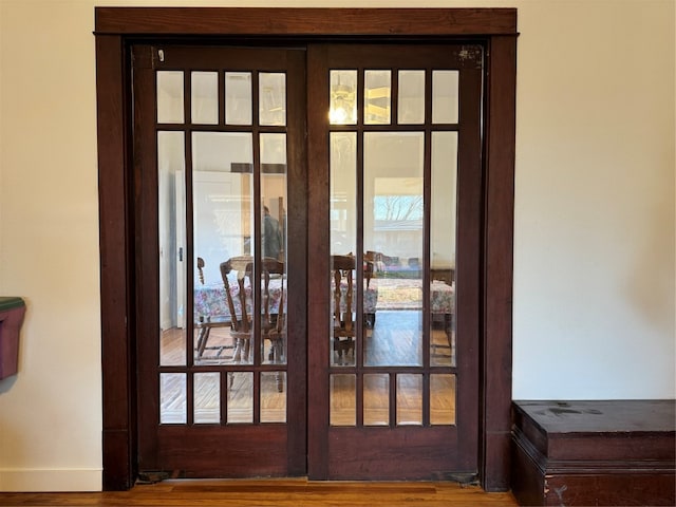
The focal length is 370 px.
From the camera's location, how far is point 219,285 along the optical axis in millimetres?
1732

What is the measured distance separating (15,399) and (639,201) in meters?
2.88

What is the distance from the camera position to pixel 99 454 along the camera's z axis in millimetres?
1661

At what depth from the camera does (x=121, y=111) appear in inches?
63.3

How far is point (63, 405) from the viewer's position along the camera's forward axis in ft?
5.41

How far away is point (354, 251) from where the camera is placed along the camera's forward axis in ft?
5.65

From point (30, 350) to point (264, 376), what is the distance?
3.37ft

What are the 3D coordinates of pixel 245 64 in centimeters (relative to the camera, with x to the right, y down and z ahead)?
(-42, -85, 168)

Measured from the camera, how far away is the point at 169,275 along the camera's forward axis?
1719mm

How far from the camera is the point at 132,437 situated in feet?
5.58

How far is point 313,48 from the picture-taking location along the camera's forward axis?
165cm

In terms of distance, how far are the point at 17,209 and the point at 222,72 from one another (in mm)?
1073

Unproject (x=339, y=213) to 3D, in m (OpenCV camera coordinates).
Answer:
(0.01, -0.18, 1.71)

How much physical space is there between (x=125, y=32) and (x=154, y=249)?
94cm

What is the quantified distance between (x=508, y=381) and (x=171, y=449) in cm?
158

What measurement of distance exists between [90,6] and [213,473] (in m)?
2.14

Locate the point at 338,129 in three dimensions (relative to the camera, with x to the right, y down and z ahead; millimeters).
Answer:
(2, -559, 1674)

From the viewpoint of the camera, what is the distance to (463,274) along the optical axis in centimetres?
170
